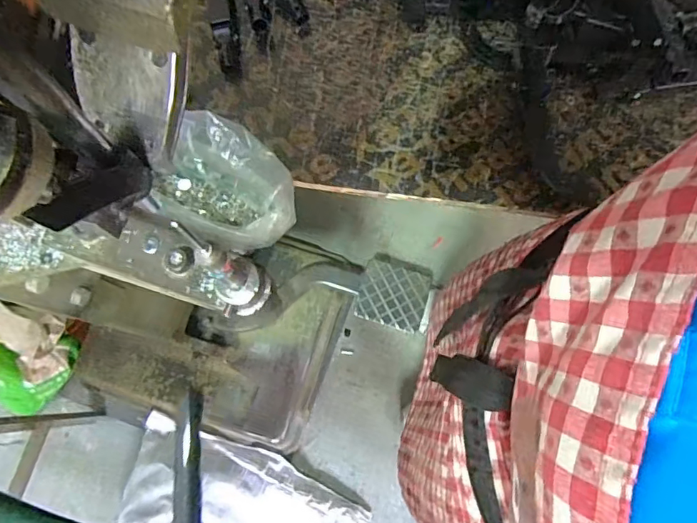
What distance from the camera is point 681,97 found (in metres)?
0.551

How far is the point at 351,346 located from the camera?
1.221m

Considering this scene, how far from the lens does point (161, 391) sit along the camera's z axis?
3.624ft

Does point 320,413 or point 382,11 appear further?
point 320,413

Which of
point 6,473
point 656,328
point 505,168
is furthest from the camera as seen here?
point 6,473

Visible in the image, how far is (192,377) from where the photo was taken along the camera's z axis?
1098mm

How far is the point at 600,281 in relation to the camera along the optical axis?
197mm

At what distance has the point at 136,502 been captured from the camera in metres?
1.050

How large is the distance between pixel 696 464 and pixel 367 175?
0.440 metres

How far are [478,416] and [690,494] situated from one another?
224 millimetres

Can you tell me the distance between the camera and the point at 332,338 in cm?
121.5

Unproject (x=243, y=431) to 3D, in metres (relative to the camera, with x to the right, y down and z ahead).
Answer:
(-0.230, 0.371, 1.107)

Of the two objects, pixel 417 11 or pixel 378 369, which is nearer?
pixel 417 11

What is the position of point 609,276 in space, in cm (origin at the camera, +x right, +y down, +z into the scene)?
(9.9, 0.6, 19.3)

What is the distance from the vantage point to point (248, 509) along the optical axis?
107.0 cm

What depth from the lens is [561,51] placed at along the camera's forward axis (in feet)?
1.792

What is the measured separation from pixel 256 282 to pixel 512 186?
301 millimetres

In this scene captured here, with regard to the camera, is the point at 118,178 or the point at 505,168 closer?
the point at 118,178

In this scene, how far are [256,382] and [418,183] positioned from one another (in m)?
0.715

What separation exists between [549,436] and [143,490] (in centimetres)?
108.2

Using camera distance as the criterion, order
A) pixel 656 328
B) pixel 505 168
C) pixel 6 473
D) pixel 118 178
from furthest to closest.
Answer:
pixel 6 473, pixel 505 168, pixel 118 178, pixel 656 328

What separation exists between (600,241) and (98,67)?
0.650 ft

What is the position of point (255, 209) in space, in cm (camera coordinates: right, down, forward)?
(-9.2, -5.1, 49.9)
